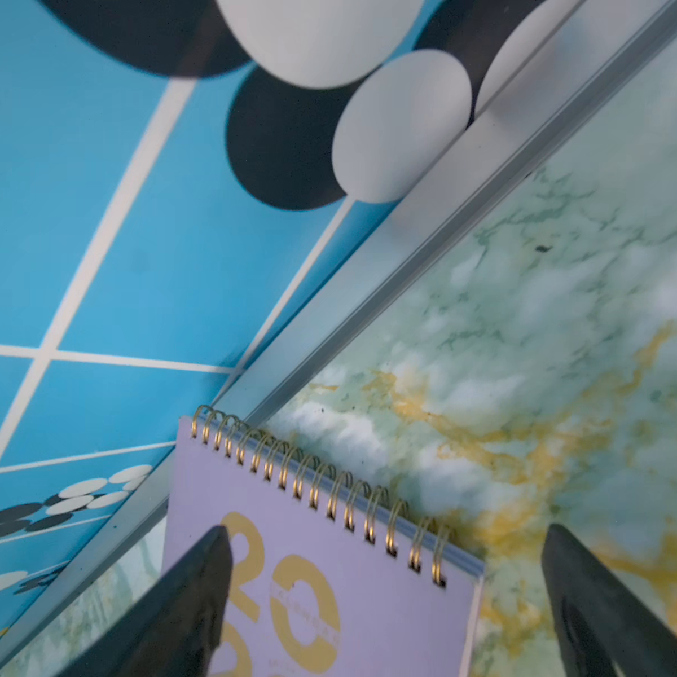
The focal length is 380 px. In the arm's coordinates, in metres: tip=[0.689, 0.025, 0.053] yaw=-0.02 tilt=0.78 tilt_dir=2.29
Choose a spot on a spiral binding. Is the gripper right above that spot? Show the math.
Spiral binding: at (233, 433)
Spot straight below the gripper: (434, 507)
Gap right in the picture ≈ -0.090 m
Gap up in the picture ≈ 0.014 m
Picture right, in the arm's axes = (cos(yaw), sin(yaw)) = (cos(-0.02), sin(-0.02)) = (1.000, -0.020)
Picture up, in the arm's axes = (-sin(yaw), cos(yaw)) = (0.020, 1.000)
Move = gap right × picture right + gap up × picture up = -0.090 × (1.000, -0.020) + 0.014 × (0.020, 1.000) = (-0.090, 0.016) m
Target = tip + move = (0.689, 0.025) + (-0.090, 0.016) = (0.599, 0.041) m
Distance to move = √((-0.090)² + 0.016²) = 0.091 m
Lined up (within 0.02 m)? 0.091 ≥ 0.02, so no
